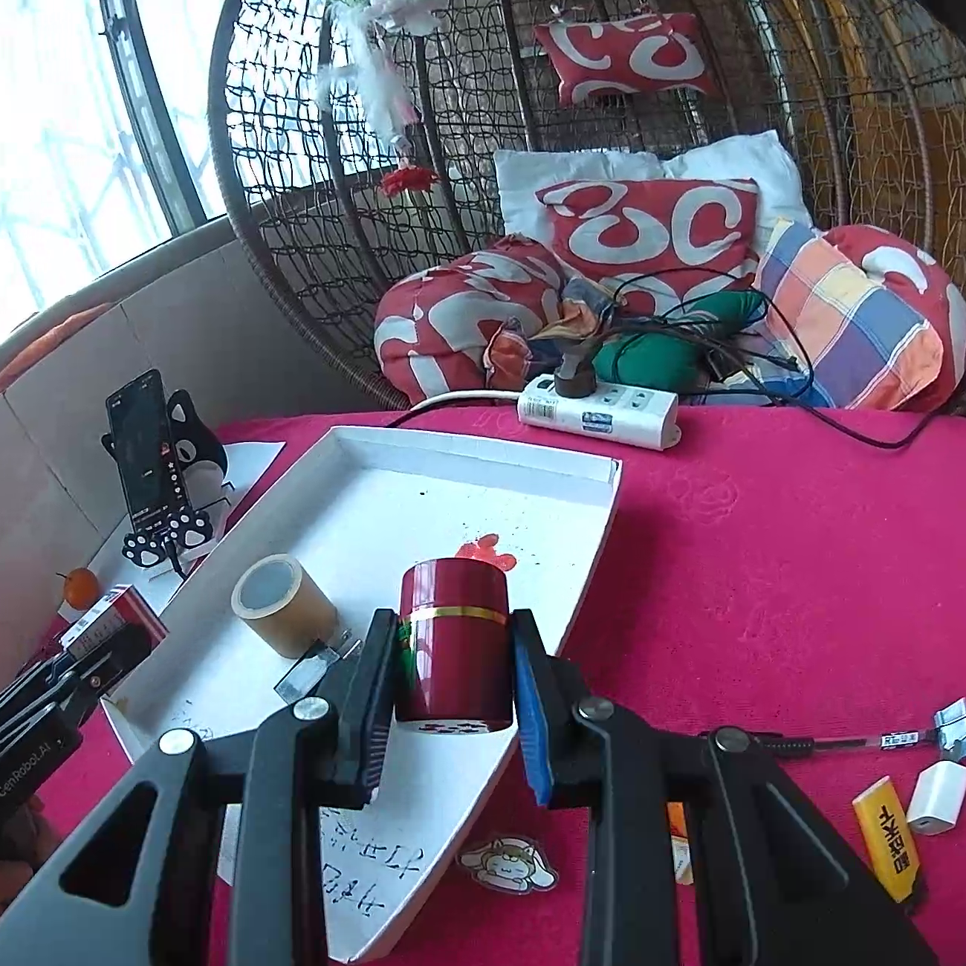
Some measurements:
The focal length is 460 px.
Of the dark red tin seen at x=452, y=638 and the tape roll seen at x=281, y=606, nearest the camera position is the dark red tin.
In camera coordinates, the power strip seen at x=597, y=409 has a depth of 32.9 cm.
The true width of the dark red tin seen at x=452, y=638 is 2.3 cm.
